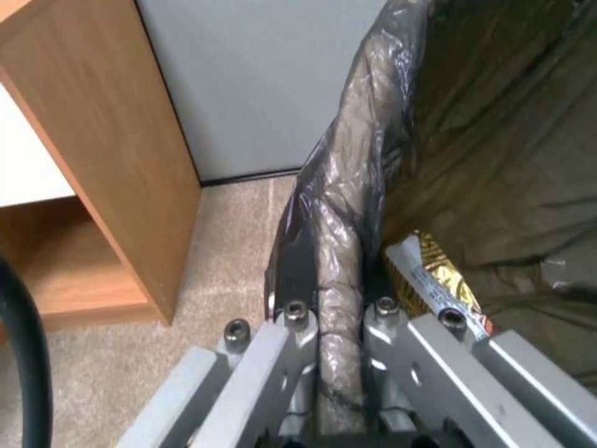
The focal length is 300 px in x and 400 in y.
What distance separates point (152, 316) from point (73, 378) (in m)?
0.164

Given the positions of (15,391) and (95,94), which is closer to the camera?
(95,94)

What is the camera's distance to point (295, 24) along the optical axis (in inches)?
22.76

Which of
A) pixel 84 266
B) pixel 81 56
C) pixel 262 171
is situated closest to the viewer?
pixel 81 56

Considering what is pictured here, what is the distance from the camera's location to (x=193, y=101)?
26.69 inches

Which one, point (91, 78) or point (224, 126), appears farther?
point (224, 126)

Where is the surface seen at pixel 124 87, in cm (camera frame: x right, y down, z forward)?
(-29.2, -18.0, 51.7)

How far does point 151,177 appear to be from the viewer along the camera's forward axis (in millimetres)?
584

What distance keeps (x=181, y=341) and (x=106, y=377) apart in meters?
0.147

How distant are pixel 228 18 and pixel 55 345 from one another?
0.606m

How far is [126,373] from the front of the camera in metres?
0.583

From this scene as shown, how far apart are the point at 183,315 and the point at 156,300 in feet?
0.222

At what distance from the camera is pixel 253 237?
716mm

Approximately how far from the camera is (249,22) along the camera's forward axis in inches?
22.77

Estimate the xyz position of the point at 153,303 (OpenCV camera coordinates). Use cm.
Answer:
(-27.0, 10.5, 57.6)

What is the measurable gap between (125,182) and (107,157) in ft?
0.162

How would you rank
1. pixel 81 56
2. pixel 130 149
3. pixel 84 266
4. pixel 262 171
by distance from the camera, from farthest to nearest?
pixel 262 171, pixel 84 266, pixel 130 149, pixel 81 56

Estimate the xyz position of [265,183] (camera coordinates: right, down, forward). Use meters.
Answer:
(-0.082, -0.088, 0.806)

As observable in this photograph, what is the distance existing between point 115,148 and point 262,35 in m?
0.306

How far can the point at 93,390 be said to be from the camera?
57.2cm

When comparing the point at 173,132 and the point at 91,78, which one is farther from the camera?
the point at 173,132

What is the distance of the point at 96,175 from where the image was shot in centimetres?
44.3

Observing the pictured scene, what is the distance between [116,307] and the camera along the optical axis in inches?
23.55
